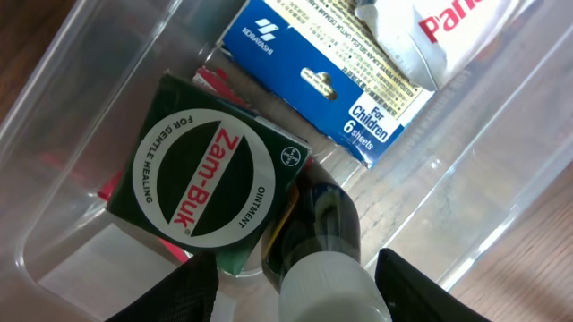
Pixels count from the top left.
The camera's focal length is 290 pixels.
The estimated depth of the blue box at pixel (313, 75) from the camera is 0.140 m.
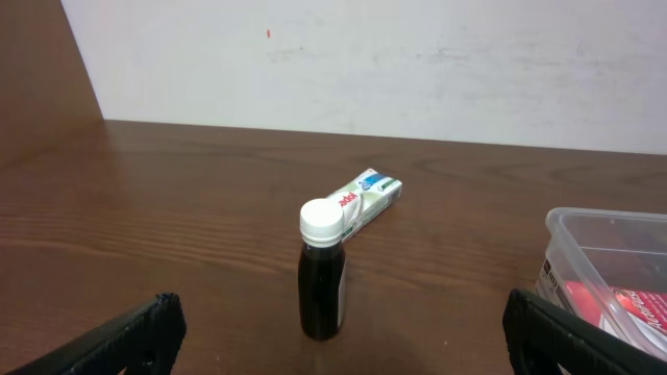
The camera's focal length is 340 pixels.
The estimated depth of the dark bottle at pixel (320, 273) from the camera is 0.238 m.
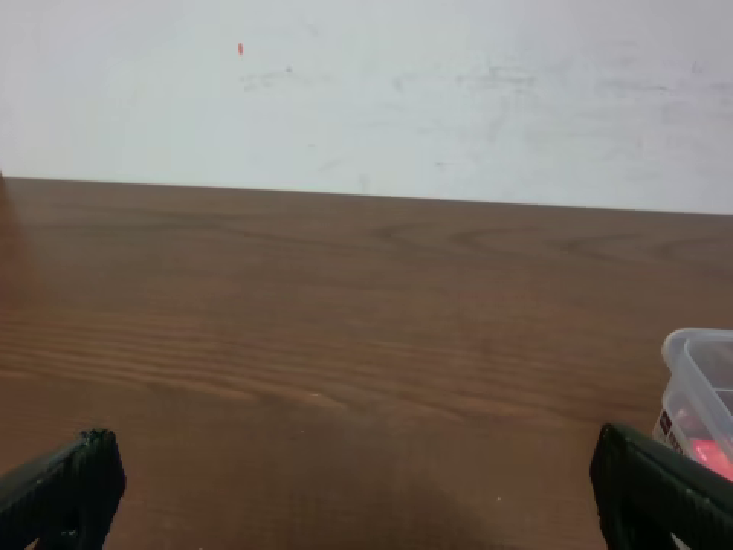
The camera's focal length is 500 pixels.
The estimated depth of the white wall at pixel (388, 92) from the camera is 0.556 m.
